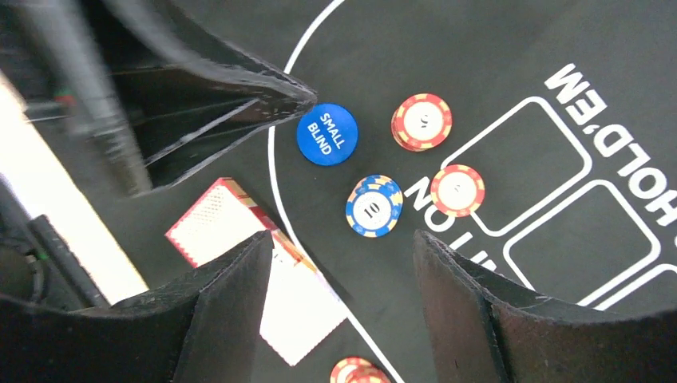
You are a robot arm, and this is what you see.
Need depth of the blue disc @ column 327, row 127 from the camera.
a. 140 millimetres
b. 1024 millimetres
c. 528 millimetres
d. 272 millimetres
d
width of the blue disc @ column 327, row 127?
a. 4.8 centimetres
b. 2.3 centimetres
a
